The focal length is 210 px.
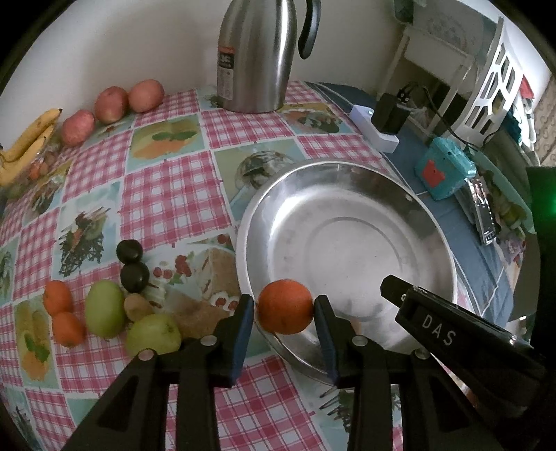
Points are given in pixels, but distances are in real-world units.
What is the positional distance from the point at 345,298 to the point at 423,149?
407 mm

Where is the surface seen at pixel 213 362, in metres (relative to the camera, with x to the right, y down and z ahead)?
(-0.025, 0.043, 0.066)

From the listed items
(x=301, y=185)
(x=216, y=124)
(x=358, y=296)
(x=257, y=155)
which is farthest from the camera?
(x=216, y=124)

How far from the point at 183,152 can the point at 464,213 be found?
48.7 cm

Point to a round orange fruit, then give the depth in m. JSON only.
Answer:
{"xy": [286, 306], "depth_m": 0.109}

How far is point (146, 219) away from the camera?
0.195m

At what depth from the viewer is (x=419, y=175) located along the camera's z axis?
301 mm

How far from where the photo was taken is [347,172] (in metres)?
0.234

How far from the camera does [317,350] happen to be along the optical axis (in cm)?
15.9

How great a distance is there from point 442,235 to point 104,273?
1.241ft

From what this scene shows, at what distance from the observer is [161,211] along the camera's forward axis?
202 mm

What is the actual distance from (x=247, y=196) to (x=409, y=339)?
0.227m

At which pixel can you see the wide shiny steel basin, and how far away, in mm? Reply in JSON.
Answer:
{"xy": [348, 222], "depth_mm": 231}

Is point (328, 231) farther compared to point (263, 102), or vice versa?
point (263, 102)

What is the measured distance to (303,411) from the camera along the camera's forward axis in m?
0.136

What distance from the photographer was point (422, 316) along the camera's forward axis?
0.242 feet

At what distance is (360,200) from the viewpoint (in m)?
0.245

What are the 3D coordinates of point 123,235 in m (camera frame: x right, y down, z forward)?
(-0.169, -0.010, 0.183)

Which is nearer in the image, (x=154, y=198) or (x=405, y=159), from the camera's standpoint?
(x=154, y=198)
